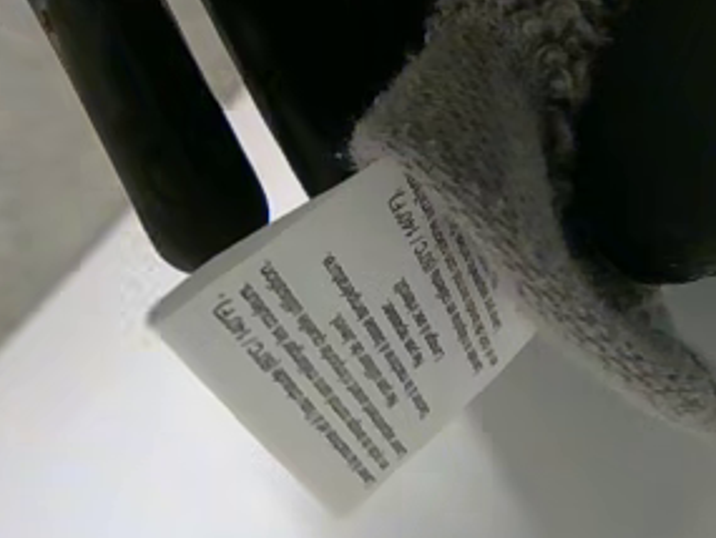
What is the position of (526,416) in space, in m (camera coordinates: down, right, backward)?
(0.038, 0.044, -0.252)

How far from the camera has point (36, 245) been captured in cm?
59.4

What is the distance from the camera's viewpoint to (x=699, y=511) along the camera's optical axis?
198 mm

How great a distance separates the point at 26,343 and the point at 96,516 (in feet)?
0.718

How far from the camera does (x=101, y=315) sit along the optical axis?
0.514 metres

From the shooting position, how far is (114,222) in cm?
61.0

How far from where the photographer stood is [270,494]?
1.011ft

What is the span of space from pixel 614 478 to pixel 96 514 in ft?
0.718

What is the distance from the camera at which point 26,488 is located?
0.429m

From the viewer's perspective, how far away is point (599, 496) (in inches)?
8.61

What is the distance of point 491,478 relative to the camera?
0.246 m

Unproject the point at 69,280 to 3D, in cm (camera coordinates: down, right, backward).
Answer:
(0.6, -16.4, -59.3)

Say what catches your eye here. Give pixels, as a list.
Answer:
- white care label (345,345)
